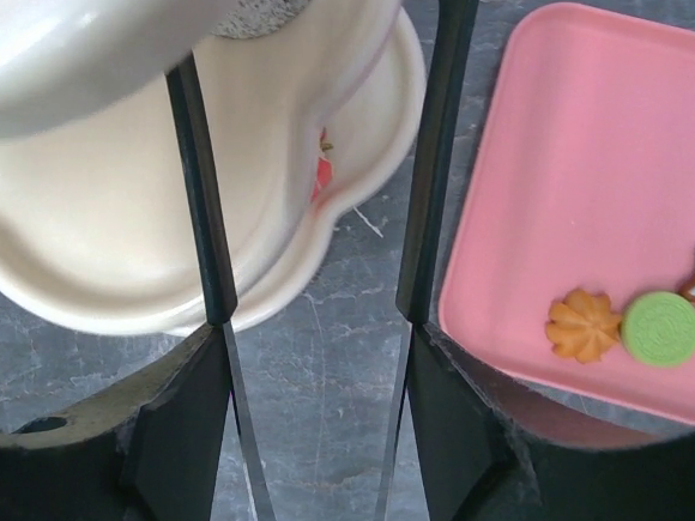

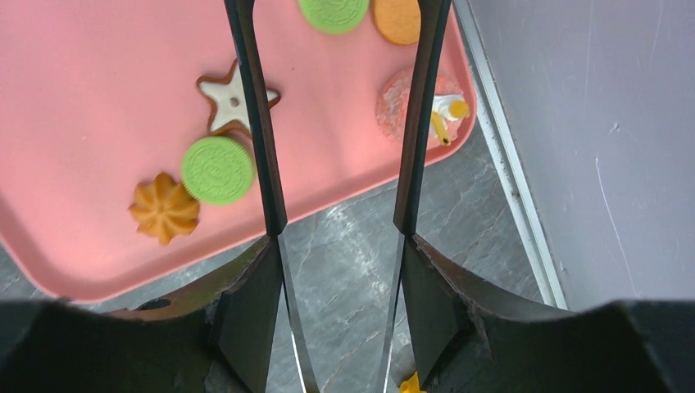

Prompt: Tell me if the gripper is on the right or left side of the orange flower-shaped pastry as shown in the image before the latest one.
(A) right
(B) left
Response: B

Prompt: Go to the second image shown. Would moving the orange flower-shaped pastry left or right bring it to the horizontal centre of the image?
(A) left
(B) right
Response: B

